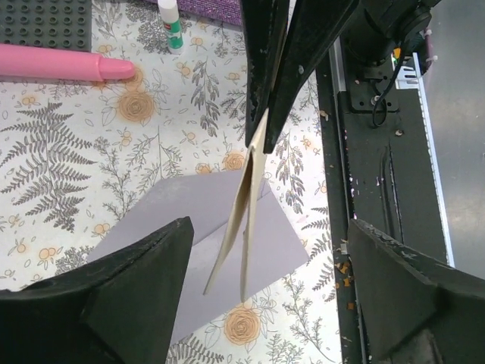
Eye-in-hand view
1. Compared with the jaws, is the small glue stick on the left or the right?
The answer is left.
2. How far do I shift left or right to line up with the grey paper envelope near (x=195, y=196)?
8.8 centimetres left, more or less.
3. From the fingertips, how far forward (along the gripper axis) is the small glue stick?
About 29.3 centimetres.
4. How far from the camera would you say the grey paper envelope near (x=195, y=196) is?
It's 38.5 centimetres away.
